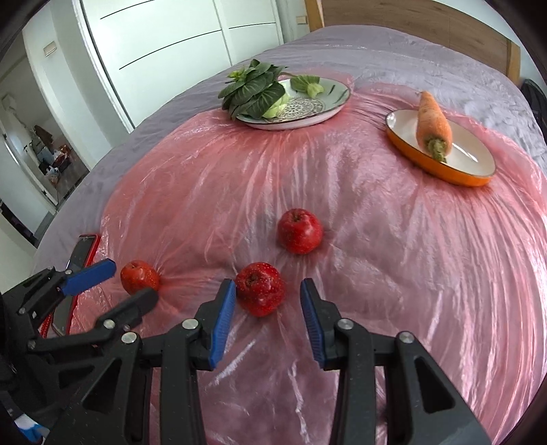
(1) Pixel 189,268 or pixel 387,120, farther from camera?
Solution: pixel 387,120
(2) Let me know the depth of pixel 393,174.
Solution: roughly 7 in
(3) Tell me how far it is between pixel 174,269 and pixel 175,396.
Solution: roughly 5 in
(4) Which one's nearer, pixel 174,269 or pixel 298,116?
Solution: pixel 174,269
